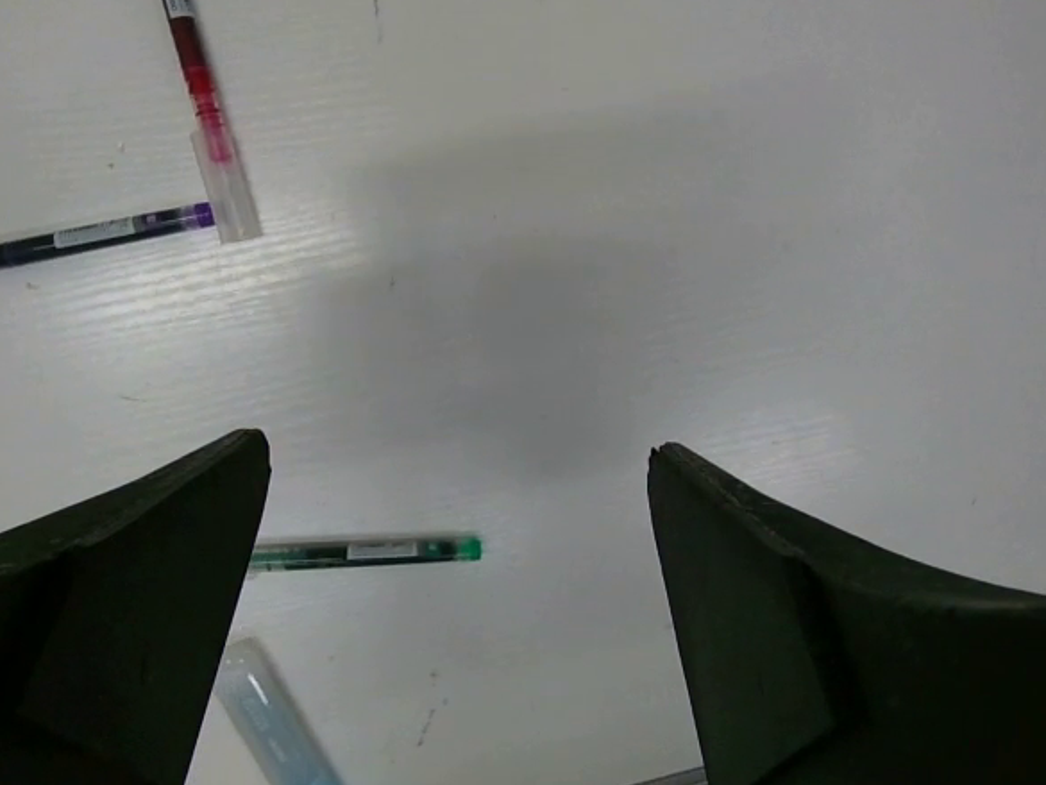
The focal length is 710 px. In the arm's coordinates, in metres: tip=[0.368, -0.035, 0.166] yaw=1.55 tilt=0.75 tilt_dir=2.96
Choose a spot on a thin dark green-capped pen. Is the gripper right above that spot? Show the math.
Thin dark green-capped pen: at (440, 549)
Spot straight below the gripper: (417, 362)
Error right in the picture ≈ 0.010 m
Error up in the picture ≈ -0.084 m
Picture right, in the arm's axes = (cos(yaw), sin(yaw)) = (cos(1.55), sin(1.55)) = (0.021, 1.000)
Picture up, in the arm's axes = (-sin(yaw), cos(yaw)) = (-1.000, 0.021)
Move = error right × picture right + error up × picture up = 0.010 × (0.021, 1.000) + (-0.084) × (-1.000, 0.021) = (0.084, 0.008) m
Target = tip + move = (0.368, -0.035) + (0.084, 0.008) = (0.452, -0.027) m
Length of the move = √(0.084² + 0.008²) = 0.084 m
Lined up (within 0.02 m)? 0.084 ≥ 0.02, so no
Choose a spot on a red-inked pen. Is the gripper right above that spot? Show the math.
Red-inked pen: at (229, 197)
Spot straight below the gripper: (417, 362)
Error right in the picture ≈ -0.073 m
Error up in the picture ≈ 0.066 m
Picture right, in the arm's axes = (cos(yaw), sin(yaw)) = (cos(1.55), sin(1.55)) = (0.021, 1.000)
Picture up, in the arm's axes = (-sin(yaw), cos(yaw)) = (-1.000, 0.021)
Move = error right × picture right + error up × picture up = -0.073 × (0.021, 1.000) + 0.066 × (-1.000, 0.021) = (-0.068, -0.072) m
Target = tip + move = (0.368, -0.035) + (-0.068, -0.072) = (0.300, -0.107) m
Length of the move = √((-0.068)² + (-0.072)²) = 0.099 m
Lined up (within 0.02 m)? 0.099 ≥ 0.02, so no
